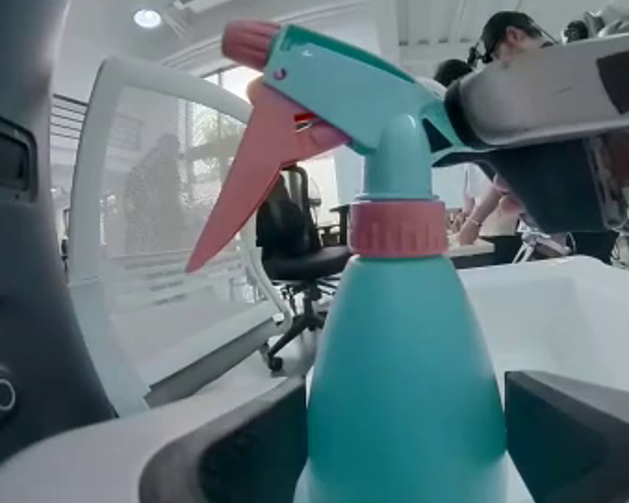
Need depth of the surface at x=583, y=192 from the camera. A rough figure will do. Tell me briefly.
The z-distance from the camera to the surface at x=583, y=192 is 11 centimeters.

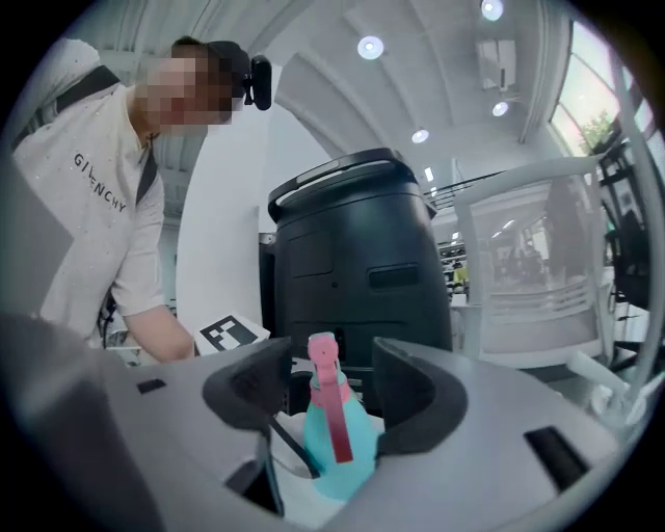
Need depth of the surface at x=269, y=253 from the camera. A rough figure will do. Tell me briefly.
The z-distance from the camera to the surface at x=269, y=253 is 82 centimeters.

